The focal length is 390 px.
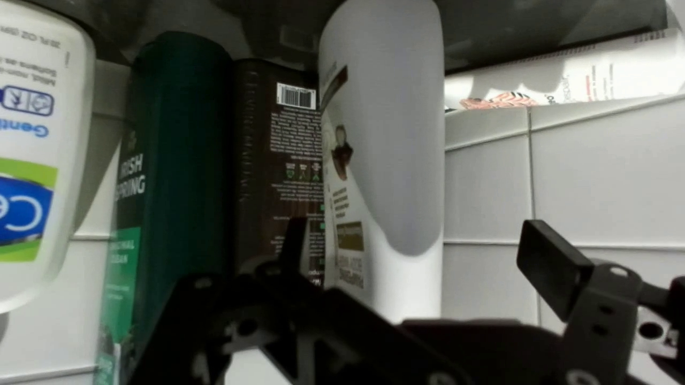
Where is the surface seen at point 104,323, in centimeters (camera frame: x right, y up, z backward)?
(-11.7, -6.5, -19.3)

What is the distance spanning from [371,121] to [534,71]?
0.106 m

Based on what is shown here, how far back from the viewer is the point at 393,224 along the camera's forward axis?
14.4 centimetres

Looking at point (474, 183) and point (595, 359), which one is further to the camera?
point (474, 183)

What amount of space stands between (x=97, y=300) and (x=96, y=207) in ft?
0.175

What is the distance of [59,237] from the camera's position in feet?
0.586

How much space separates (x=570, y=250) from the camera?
0.130m

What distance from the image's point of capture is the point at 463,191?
11.22 inches

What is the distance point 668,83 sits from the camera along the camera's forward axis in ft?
0.589

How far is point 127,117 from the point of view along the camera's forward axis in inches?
8.48

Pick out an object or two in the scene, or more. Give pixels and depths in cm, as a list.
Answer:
- blue-labelled bottle (32, 107): 17.0 cm
- green bottle (176, 160): 19.0 cm
- brown bottle (273, 171): 22.3 cm
- white bottle (396, 133): 15.0 cm
- white tube (578, 75): 19.1 cm

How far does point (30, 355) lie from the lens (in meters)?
0.206

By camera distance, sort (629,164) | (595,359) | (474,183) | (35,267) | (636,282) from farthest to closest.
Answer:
(474,183) > (629,164) > (35,267) > (636,282) > (595,359)

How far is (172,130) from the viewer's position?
192 mm

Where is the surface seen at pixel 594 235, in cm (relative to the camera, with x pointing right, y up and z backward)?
(13.9, -2.4, -21.8)

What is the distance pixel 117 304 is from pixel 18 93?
0.101 meters

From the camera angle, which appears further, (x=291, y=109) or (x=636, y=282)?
(x=291, y=109)

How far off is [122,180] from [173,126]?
1.74 inches
